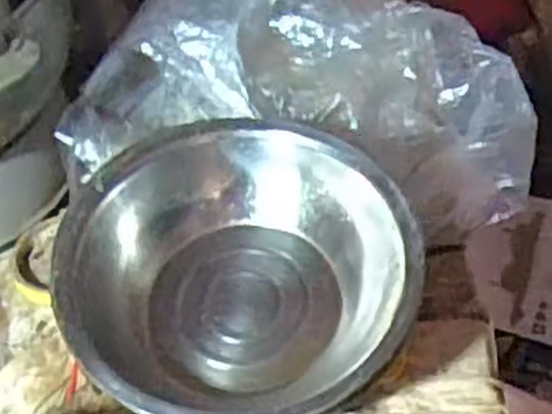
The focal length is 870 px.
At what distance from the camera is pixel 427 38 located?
2.744 feet

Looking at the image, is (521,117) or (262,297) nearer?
(262,297)

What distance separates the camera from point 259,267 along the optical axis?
65.1 cm

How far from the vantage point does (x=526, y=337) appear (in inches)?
52.12

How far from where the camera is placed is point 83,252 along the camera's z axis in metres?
0.586

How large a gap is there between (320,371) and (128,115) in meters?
0.270

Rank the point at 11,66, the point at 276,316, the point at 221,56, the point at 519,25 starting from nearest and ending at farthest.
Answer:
the point at 11,66, the point at 276,316, the point at 221,56, the point at 519,25

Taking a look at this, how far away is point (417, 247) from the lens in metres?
0.581

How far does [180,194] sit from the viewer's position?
664 mm

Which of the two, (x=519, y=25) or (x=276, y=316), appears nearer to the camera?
(x=276, y=316)

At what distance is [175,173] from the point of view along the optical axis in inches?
25.72

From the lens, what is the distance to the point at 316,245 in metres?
0.657

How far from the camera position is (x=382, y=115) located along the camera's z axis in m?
0.754

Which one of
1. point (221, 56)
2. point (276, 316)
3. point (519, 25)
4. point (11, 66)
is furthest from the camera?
point (519, 25)

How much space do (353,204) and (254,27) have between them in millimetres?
250

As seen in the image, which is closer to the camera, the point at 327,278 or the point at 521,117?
the point at 327,278

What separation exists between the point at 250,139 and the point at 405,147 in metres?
0.161

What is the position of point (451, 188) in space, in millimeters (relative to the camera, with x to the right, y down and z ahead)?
(148, -15, 743)

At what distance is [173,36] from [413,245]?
0.278m

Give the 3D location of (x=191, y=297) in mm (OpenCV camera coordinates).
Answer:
(-62, 66, 630)

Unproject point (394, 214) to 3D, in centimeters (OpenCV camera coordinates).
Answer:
(8.0, 0.6, 59.6)

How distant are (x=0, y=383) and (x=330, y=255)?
0.866 feet

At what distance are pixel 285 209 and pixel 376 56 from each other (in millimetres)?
237
